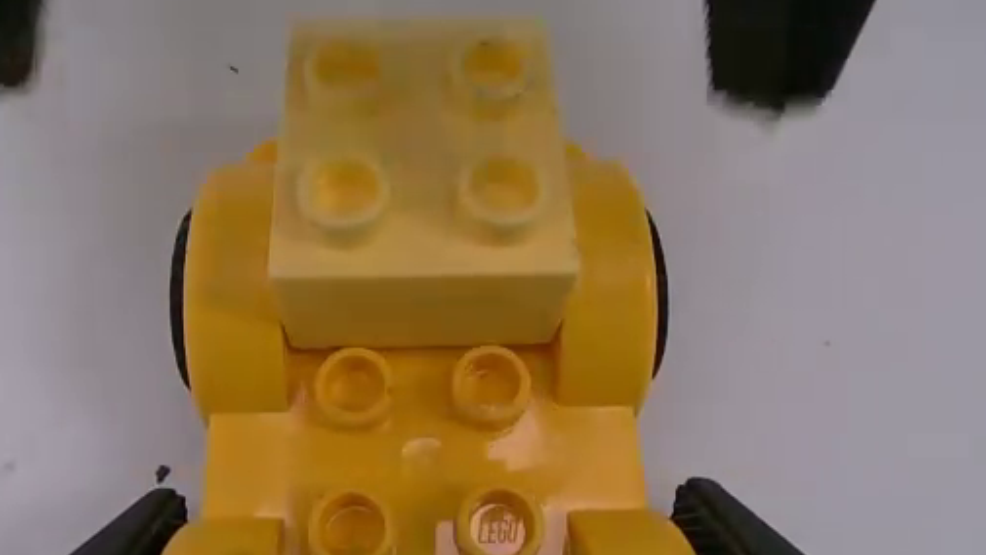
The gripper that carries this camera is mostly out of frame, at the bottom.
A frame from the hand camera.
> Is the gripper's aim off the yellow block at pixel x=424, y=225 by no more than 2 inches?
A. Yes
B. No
A
